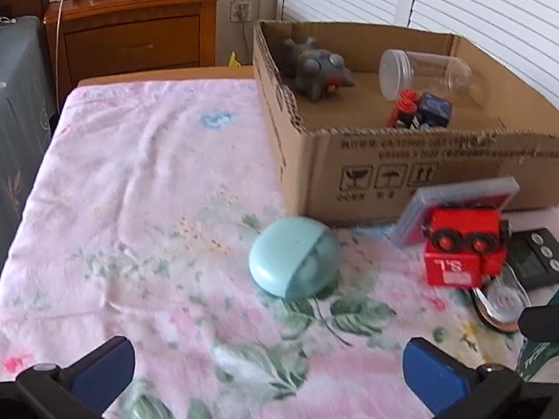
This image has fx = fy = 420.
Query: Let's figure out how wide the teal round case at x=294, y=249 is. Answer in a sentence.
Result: Measured across, the teal round case at x=294, y=249 comes to 0.057 metres.
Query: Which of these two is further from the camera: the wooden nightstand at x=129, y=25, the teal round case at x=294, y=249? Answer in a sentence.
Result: Of the wooden nightstand at x=129, y=25 and the teal round case at x=294, y=249, the camera is farther from the wooden nightstand.
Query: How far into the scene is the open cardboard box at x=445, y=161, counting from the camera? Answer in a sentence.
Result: The distance between the lens and the open cardboard box at x=445, y=161 is 0.259 metres.
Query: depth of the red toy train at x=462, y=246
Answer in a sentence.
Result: The distance from the camera to the red toy train at x=462, y=246 comes out to 0.227 metres.
